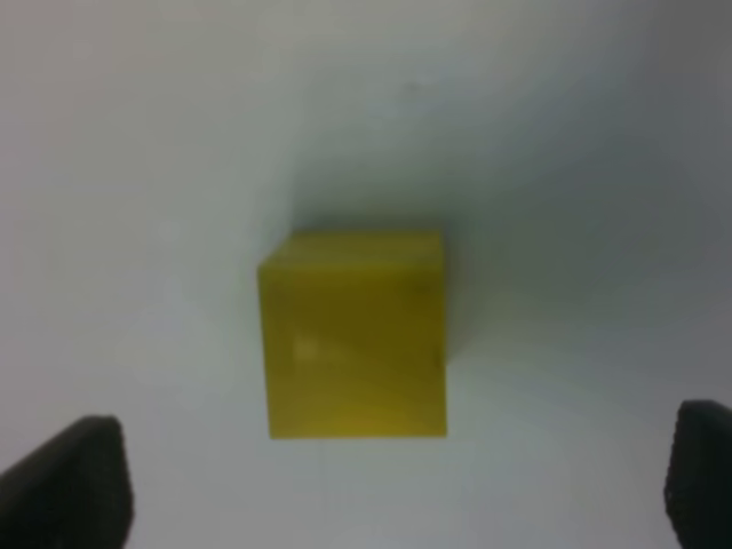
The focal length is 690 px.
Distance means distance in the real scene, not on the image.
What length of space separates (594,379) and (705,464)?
6.5 cm

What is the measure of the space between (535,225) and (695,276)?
39 millimetres

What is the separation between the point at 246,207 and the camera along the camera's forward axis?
0.170 meters

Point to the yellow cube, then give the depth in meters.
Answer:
[356,336], 0.143 meters

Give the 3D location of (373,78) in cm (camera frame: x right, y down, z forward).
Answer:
(0.1, -4.6, 16.2)

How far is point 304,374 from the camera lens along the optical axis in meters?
0.145

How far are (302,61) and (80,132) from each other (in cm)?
5.7

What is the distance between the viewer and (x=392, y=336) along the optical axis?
0.468 ft

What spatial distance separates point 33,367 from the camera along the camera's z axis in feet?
0.596

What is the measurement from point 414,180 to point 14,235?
0.330 feet

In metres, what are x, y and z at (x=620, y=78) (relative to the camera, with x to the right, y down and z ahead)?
(0.057, -0.044, 0.158)

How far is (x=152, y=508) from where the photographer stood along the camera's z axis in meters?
0.187

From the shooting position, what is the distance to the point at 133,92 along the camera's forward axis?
167 mm

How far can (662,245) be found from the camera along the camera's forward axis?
6.46 inches

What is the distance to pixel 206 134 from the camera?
16.8 centimetres
